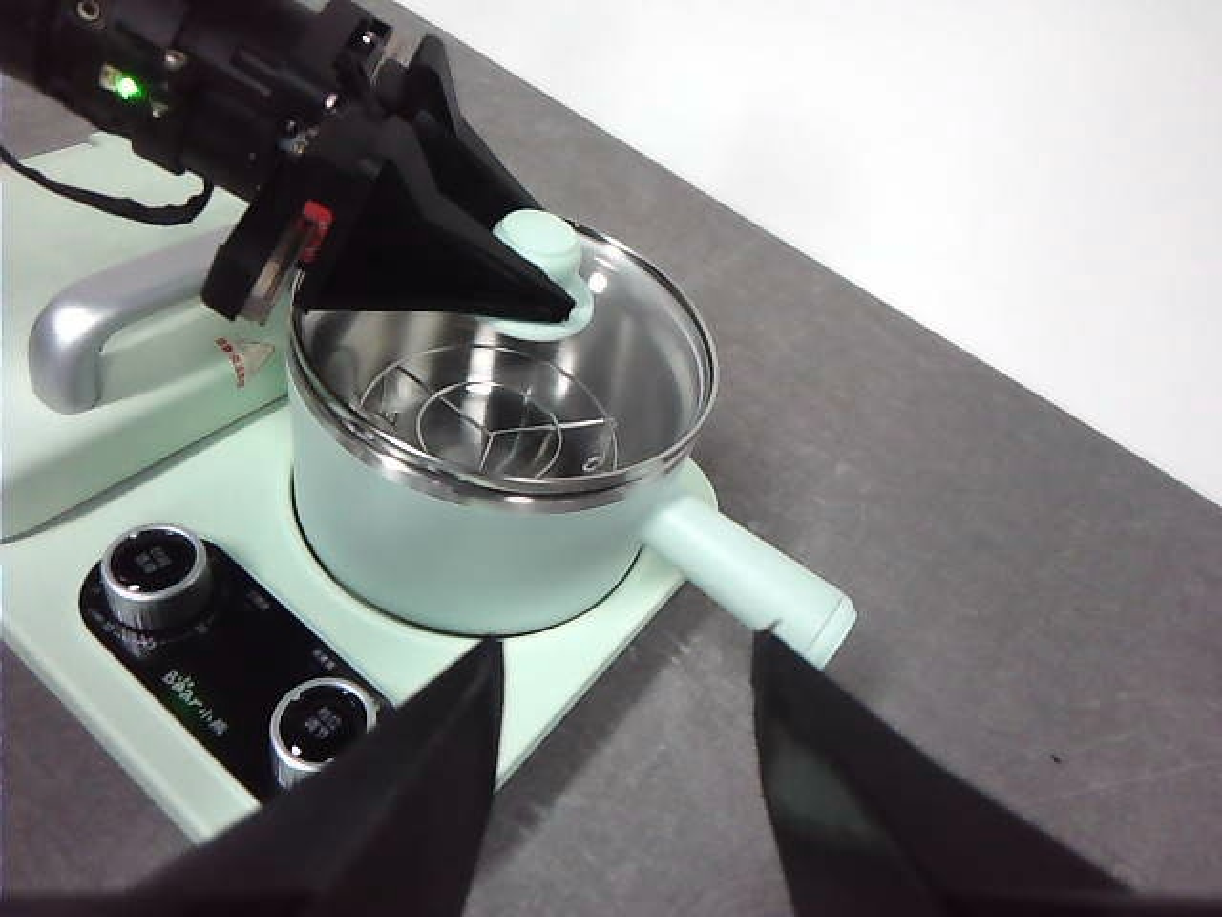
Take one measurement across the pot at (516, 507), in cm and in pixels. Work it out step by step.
Physical size ≈ 15.9 cm
Edge pixels: (560, 620), (593, 230)
Size in pixels = √((593 - 560)² + (620 - 230)²) = 391 px
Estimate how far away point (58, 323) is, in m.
0.30
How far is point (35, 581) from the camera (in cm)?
30.3
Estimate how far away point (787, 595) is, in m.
0.30
